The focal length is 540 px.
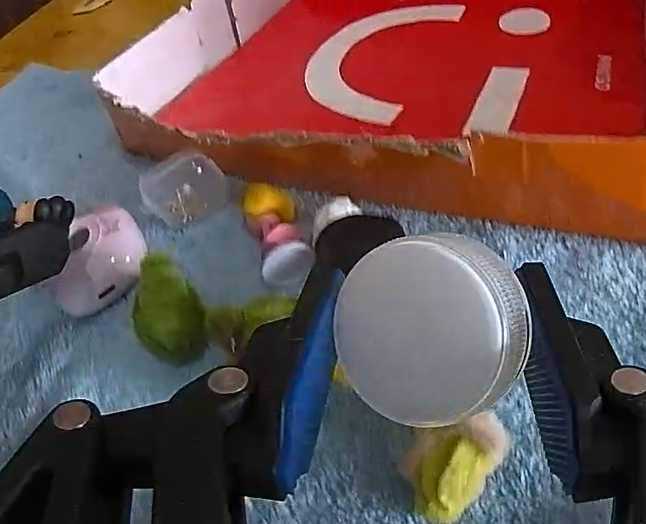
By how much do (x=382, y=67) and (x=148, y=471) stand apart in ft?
0.845

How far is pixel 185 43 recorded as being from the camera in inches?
11.85

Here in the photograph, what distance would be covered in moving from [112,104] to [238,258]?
10.5 centimetres

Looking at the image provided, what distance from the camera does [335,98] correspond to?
10.62 inches

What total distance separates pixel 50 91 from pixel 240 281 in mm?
275

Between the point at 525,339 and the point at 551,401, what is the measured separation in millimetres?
16

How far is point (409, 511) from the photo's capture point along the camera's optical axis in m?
0.141

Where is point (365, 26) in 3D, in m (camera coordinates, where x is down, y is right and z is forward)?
(-0.150, 0.025, 0.318)

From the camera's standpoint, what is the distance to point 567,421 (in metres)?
0.074

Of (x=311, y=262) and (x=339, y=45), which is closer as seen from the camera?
(x=311, y=262)

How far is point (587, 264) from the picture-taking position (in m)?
0.175

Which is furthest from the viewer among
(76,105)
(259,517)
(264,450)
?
(76,105)

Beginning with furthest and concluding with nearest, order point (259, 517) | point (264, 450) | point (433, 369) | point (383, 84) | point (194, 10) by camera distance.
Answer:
point (194, 10) > point (383, 84) > point (259, 517) > point (433, 369) > point (264, 450)

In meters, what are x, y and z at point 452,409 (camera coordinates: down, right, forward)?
(0.029, 0.023, 0.098)

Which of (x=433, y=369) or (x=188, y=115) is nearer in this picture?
(x=433, y=369)

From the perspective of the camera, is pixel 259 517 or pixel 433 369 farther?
pixel 259 517

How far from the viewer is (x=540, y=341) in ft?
0.298

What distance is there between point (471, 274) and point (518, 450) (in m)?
0.078

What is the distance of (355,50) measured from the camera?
0.301 metres

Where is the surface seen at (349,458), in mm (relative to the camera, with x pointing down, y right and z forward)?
(60, 6, 156)

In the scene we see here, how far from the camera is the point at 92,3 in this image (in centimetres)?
51.1

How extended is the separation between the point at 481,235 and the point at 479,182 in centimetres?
3.0

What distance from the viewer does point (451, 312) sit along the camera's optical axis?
3.78 inches
